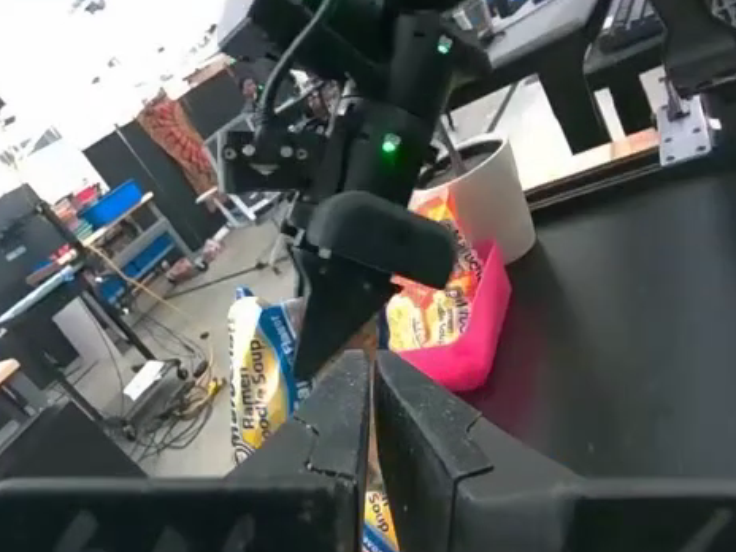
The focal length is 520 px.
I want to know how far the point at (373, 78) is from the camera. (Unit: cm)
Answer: 26.7
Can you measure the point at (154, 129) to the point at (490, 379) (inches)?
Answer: 206.5
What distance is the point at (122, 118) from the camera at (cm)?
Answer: 483.5
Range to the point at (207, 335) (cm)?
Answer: 349.8
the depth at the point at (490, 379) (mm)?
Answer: 510
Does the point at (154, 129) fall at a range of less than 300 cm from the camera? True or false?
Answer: false
